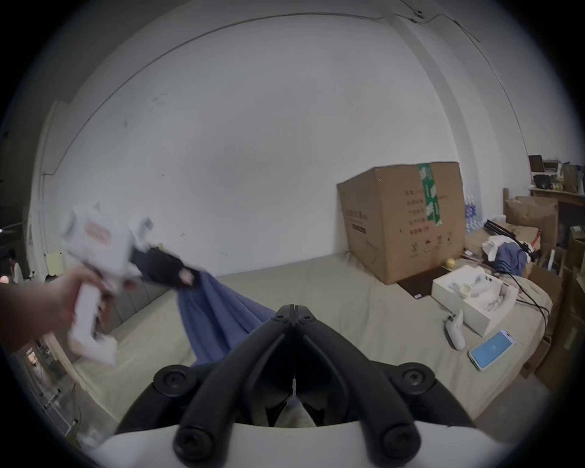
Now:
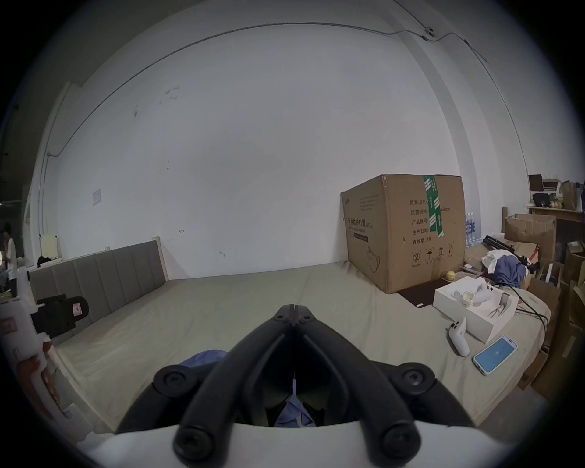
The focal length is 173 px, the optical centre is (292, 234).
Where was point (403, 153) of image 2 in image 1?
[398, 138]
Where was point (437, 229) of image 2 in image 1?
[435, 218]
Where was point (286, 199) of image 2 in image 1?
[282, 195]
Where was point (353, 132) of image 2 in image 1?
[345, 121]
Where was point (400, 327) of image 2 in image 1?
[397, 321]
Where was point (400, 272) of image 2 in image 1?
[399, 263]
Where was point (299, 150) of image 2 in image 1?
[291, 144]
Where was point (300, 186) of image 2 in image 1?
[295, 181]
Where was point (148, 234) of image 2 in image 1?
[151, 241]
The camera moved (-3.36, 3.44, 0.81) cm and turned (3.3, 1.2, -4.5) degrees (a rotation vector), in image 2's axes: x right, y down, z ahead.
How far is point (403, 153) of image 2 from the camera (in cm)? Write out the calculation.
In image 1: (398, 138)
Lens distortion: too large to triangulate
Depth by eye ≈ 117.9 cm
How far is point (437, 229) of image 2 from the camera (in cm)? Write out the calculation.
In image 1: (435, 218)
Lens distortion: too large to triangulate
Depth by eye ≈ 60.5 cm
